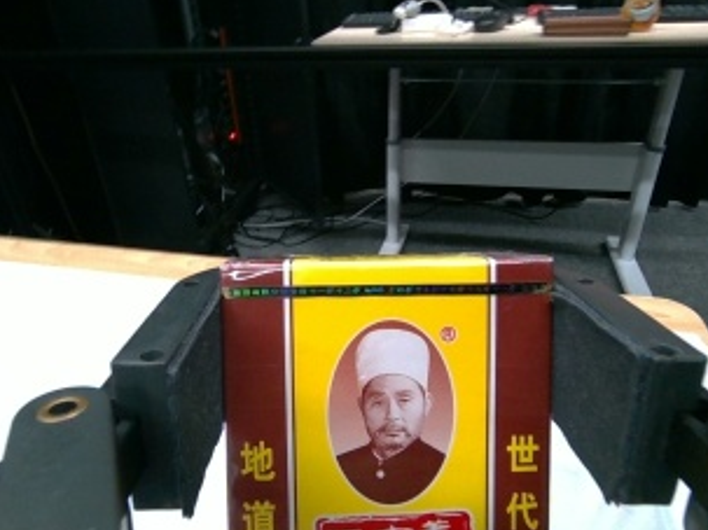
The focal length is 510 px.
Query: Locate a red-and-yellow box with one point. It may not be in the frame, in which case answer skip.
Result: (386,400)
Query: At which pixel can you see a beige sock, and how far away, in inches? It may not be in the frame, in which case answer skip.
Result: skip
